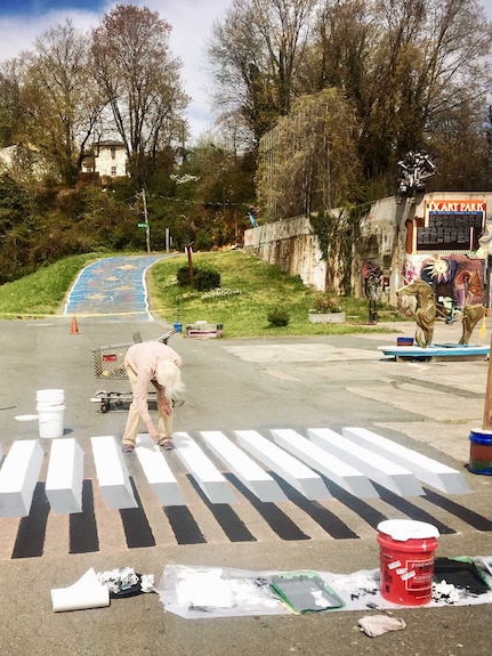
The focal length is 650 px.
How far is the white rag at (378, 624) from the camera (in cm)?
396.1
